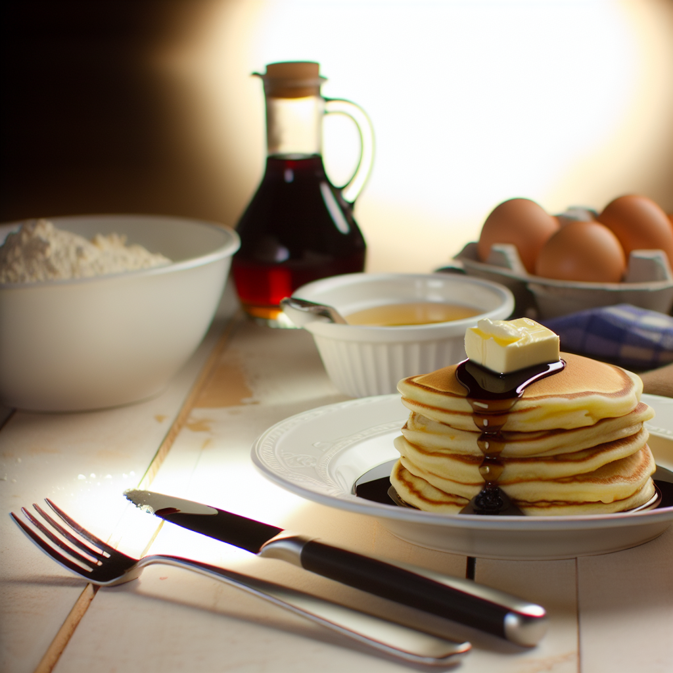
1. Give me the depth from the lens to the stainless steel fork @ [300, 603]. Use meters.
0.446 m
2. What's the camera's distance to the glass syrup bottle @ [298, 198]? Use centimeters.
84.9 cm
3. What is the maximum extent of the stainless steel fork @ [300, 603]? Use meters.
0.176 m
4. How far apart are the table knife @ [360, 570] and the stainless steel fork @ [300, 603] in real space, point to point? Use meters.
0.025 m
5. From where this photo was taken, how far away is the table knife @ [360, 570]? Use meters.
0.448 m
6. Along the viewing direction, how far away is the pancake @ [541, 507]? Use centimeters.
48.3 cm
